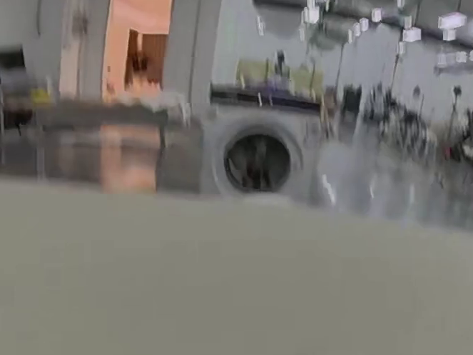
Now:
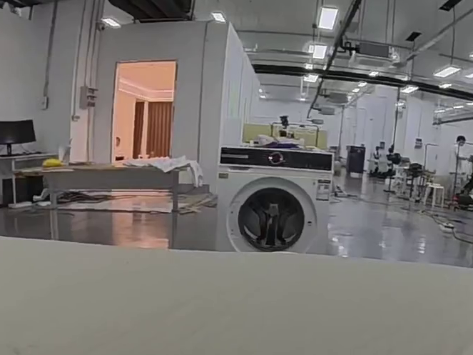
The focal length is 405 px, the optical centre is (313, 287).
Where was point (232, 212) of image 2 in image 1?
[218, 154]
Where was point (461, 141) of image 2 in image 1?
[458, 92]
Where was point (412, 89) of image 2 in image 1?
[414, 35]
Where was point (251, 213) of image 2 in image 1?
[239, 154]
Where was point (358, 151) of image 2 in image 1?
[354, 93]
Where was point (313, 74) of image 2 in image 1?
[314, 11]
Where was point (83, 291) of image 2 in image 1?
[67, 238]
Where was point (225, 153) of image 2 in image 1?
[215, 95]
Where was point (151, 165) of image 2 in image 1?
[141, 103]
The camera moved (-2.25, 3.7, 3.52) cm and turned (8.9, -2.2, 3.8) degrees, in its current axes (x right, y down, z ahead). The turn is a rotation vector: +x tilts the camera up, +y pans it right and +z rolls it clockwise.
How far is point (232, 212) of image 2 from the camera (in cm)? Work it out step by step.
Match in image 1: (218, 154)
Lens distortion: too large to triangulate
Depth ≈ 203.3 cm
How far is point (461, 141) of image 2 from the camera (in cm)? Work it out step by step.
Match in image 1: (458, 92)
Lens distortion: too large to triangulate
Depth ≈ 729.2 cm
